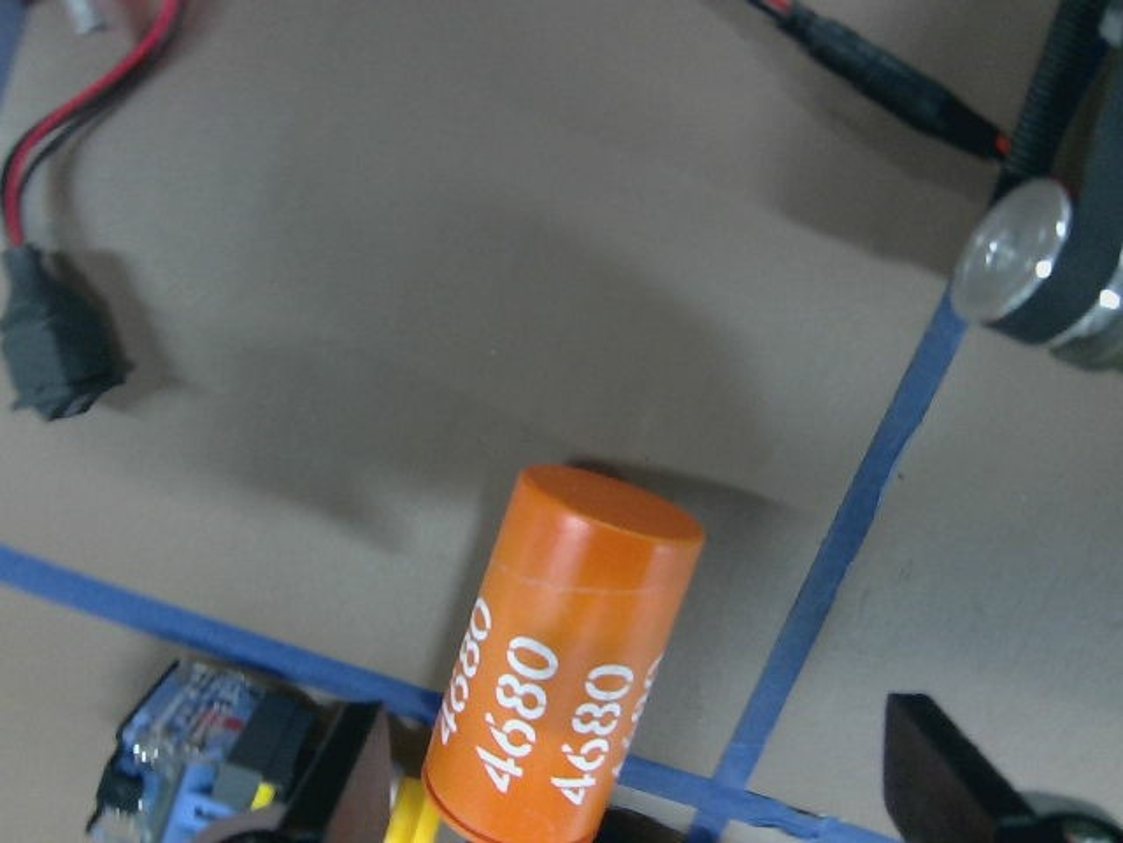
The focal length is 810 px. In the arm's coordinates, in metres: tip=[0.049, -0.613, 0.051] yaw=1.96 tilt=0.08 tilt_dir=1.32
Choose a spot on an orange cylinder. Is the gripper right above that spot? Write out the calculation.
Orange cylinder: at (593, 557)
Going straight down, the gripper lands at: (615, 662)
Error right in the image ≈ -0.004 m
Error up in the image ≈ 0.025 m
Image right, in the arm's axes = (cos(yaw), sin(yaw)) = (cos(1.96), sin(1.96)) = (-0.379, 0.925)
Image up, in the arm's axes = (-sin(yaw), cos(yaw)) = (-0.925, -0.379)
Move = error right · image right + error up · image up = -0.004 · (-0.379, 0.925) + 0.025 · (-0.925, -0.379) = (-0.022, -0.013) m
New position = tip + move = (0.049, -0.613) + (-0.022, -0.013) = (0.027, -0.626) m
Distance to move = √((-0.022)² + (-0.013)²) = 0.026 m
Lined up (within 0.02 m)? 0.026 ≥ 0.02, so no
